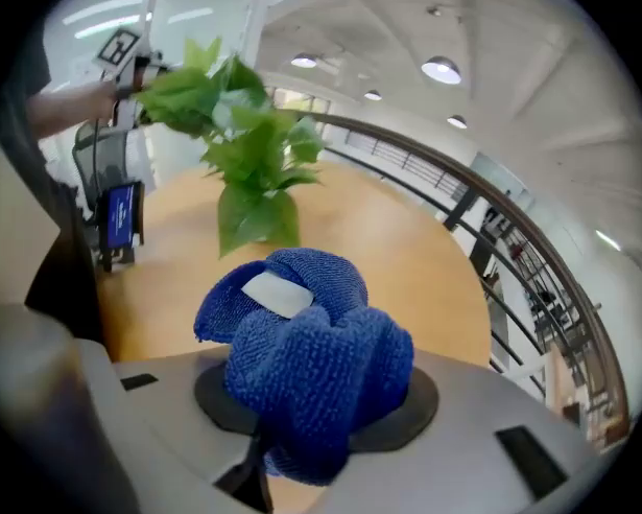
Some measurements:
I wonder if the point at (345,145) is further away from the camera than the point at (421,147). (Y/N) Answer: Y
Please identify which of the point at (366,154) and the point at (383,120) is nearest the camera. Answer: The point at (383,120)
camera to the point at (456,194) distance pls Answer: Roughly 4.29 meters
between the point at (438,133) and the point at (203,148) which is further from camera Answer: The point at (438,133)
